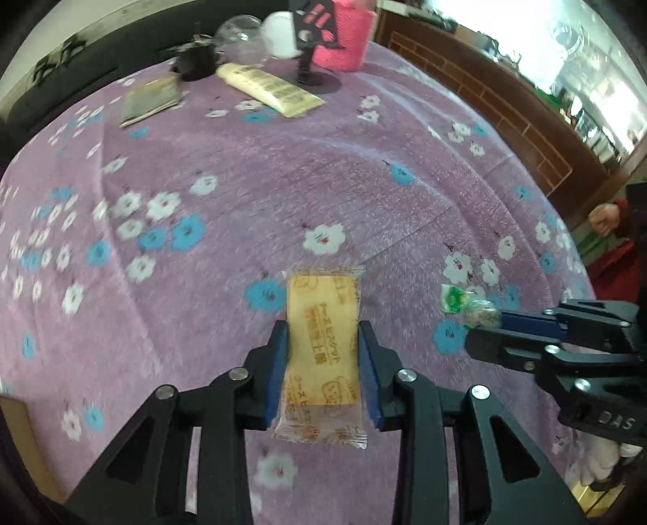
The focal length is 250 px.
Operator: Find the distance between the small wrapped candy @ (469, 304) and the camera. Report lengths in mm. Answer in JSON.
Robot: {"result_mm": 111}
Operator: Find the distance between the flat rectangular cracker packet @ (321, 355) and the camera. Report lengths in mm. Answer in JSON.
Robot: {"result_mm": 106}
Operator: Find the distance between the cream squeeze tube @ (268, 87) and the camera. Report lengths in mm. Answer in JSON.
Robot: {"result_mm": 202}
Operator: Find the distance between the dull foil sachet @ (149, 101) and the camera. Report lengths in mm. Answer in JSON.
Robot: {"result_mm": 201}
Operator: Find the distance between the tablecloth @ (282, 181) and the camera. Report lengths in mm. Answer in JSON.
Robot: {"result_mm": 168}
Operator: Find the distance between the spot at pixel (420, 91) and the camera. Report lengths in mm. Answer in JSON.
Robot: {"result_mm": 264}
